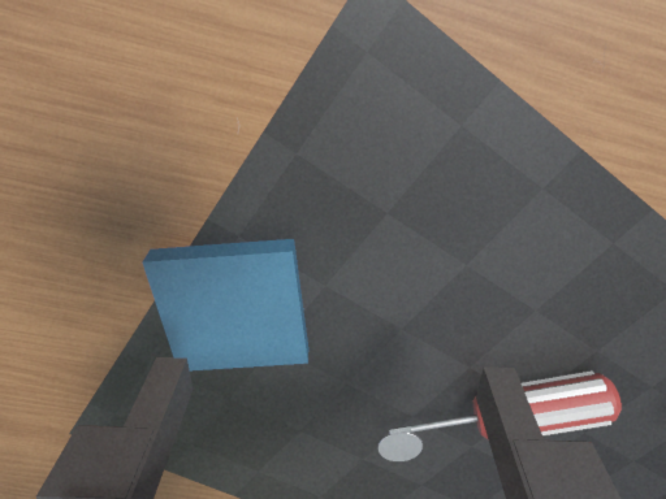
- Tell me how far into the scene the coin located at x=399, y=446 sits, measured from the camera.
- That's 9.5 in.
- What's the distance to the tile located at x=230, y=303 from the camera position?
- Estimated at 7.3 in.
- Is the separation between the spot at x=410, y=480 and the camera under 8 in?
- nope
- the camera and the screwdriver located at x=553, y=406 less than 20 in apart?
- yep
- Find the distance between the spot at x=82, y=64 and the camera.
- It's 5.8 in away.
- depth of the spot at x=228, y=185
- I'd say 6.7 in.
